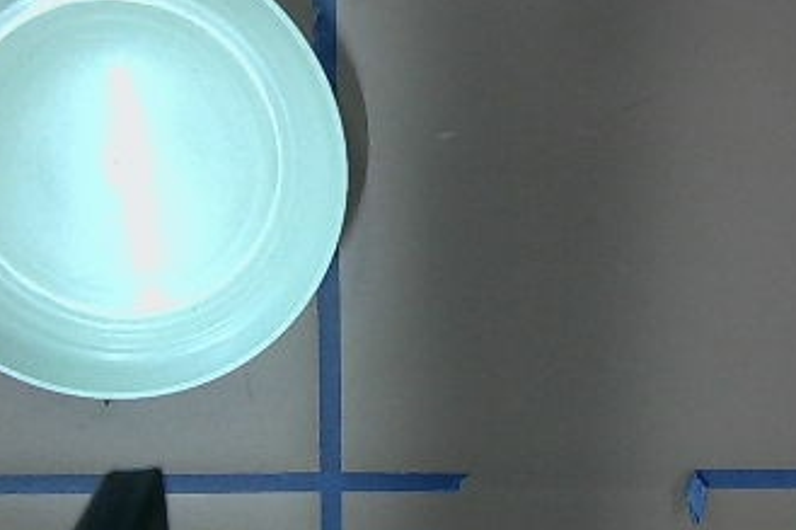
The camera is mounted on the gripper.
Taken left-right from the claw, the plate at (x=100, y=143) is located 15.5 cm left.
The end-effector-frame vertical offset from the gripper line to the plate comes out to 0.4 cm up.
